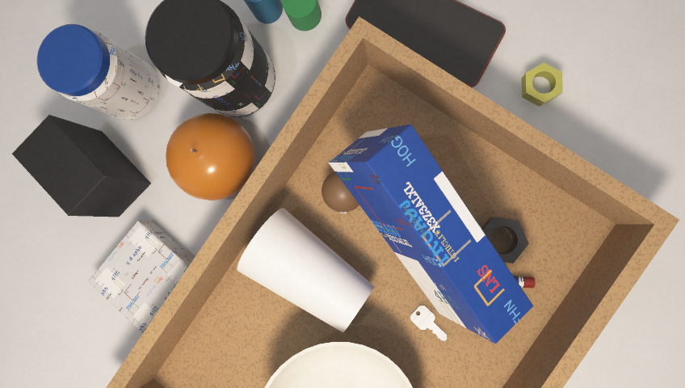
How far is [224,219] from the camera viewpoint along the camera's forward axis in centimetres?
43.5

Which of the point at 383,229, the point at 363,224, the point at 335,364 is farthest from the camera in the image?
the point at 363,224

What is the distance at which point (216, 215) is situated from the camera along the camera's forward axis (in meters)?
0.514

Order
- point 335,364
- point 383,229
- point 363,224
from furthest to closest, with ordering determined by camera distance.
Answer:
1. point 363,224
2. point 335,364
3. point 383,229

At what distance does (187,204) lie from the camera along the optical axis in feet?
1.698

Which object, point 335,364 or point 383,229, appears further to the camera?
point 335,364

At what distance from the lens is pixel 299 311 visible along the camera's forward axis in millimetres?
496

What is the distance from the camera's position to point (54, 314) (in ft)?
1.725

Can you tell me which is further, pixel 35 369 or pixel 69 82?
pixel 35 369

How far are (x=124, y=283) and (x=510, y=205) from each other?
37.1cm

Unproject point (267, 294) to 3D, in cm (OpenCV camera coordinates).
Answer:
(-7.2, 9.8, 50.1)

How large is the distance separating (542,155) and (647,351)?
0.690 feet

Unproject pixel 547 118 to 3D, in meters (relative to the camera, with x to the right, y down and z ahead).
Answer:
(0.192, -0.071, 0.485)

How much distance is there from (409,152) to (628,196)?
7.36 inches

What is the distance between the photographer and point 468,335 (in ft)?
1.569

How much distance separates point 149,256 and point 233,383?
14.6 centimetres

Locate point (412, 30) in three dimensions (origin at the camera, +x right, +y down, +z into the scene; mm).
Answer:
(67, -157, 495)

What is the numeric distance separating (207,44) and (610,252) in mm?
373

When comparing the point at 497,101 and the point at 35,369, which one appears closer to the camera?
the point at 497,101

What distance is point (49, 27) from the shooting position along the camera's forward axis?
21.46 inches

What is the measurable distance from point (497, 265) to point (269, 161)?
0.200 m

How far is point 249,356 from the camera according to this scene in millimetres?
499

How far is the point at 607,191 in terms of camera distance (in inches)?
15.89
